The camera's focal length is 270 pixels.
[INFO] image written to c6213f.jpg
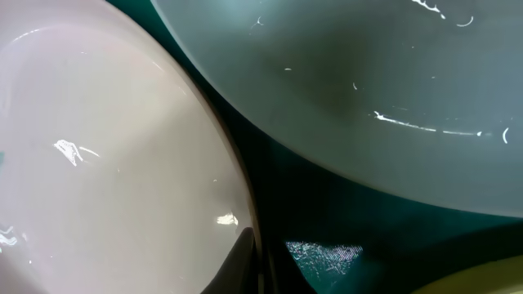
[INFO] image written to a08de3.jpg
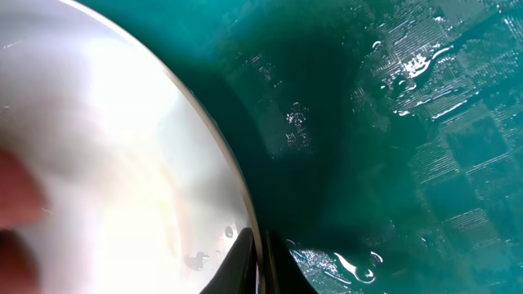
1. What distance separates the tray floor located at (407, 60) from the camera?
73 mm
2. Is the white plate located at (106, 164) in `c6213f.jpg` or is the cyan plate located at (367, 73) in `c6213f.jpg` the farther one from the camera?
the white plate
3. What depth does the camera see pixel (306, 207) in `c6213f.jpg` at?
102 mm
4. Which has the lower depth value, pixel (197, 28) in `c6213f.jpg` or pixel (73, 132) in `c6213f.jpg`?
pixel (197, 28) in `c6213f.jpg`
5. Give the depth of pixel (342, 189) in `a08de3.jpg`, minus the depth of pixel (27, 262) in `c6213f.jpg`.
-65 mm
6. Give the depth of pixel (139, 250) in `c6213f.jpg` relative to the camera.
127 mm
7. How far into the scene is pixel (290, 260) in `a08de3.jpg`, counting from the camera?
69 mm
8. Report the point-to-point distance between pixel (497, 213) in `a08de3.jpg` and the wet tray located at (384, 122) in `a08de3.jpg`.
42 mm
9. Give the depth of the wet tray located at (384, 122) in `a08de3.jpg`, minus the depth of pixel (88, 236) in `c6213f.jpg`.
-57 mm
